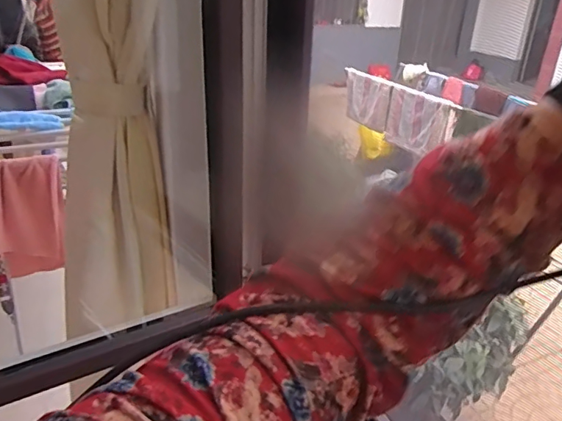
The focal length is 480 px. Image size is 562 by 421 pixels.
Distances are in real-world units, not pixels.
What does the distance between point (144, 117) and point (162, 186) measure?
14.3 cm

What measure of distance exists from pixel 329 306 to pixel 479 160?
10.9 centimetres

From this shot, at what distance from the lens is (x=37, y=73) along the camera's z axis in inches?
93.55

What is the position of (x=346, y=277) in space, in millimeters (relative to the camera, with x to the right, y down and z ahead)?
(35, 36, 260)

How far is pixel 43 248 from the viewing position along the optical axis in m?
1.573

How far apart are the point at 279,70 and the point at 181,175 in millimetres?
290

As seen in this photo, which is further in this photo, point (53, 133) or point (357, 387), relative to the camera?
point (53, 133)

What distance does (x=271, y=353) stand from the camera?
23.8cm

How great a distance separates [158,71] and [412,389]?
1.376 meters

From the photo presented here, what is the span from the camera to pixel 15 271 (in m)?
1.574

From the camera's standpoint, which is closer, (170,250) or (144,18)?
(144,18)

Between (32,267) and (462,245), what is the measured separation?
1.626m

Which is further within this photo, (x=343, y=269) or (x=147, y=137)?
(x=147, y=137)

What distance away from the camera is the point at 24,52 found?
2518 mm

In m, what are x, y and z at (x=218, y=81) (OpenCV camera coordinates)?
(-0.099, -0.207, 0.766)

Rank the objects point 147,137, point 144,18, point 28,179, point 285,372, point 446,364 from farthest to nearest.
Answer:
point 446,364 → point 28,179 → point 147,137 → point 144,18 → point 285,372

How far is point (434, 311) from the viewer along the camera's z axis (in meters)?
0.267

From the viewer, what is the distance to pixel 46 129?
1.742 meters

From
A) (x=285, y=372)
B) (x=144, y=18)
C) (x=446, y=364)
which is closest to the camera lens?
(x=285, y=372)

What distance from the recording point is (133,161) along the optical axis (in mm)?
921

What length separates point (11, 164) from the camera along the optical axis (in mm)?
1444

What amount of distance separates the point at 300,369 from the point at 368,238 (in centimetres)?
7.9

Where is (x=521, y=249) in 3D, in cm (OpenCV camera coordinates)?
(12.3, 2.0, 24.6)
